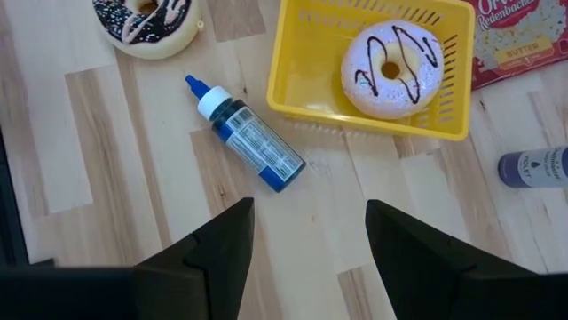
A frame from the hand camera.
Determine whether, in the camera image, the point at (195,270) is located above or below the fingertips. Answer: below
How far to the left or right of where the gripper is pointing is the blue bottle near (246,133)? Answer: left: 1.6 in
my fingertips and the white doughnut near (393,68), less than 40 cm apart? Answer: yep
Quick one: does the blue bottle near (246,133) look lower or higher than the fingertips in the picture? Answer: higher
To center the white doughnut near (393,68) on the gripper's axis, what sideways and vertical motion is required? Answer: right: 3.2 in, up: 1.7 in
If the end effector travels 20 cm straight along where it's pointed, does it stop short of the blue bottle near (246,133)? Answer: nope
